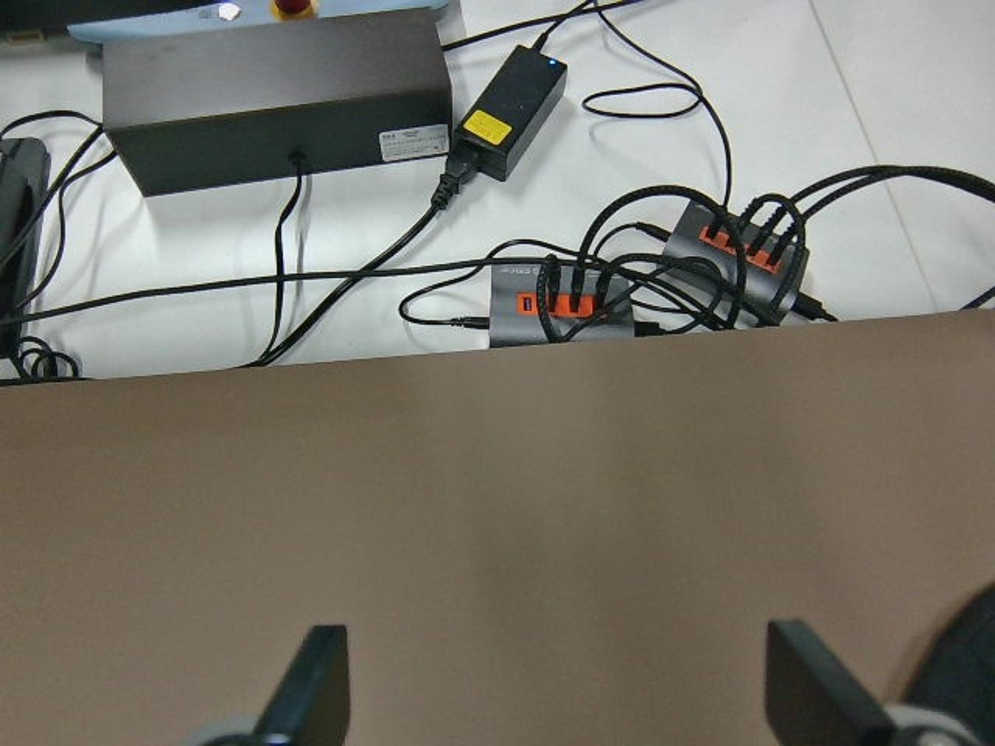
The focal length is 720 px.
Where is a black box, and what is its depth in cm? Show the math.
Location: (215, 108)
Endpoints: (104, 122), (450, 81)
Apparent size = √((450 - 104)² + (122 - 81)²) = 348 px
True size ≈ 20.8 cm
Distance from the camera = focal length × true size / apparent size = 720 × 20.8 / 348 = 43.0 cm
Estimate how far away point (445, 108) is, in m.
0.477
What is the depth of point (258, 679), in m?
0.312
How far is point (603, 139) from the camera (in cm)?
54.0
